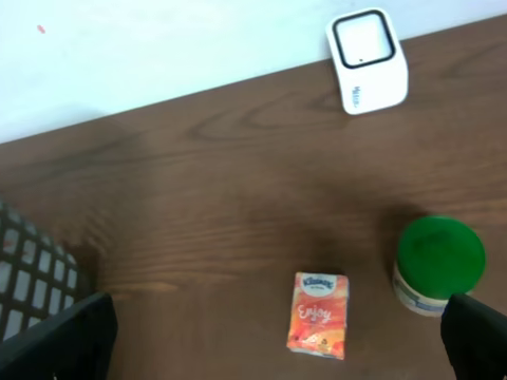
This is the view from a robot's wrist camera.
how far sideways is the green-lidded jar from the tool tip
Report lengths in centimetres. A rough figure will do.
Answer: 13 cm right.
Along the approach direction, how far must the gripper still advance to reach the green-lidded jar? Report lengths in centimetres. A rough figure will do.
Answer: Approx. 15 cm.
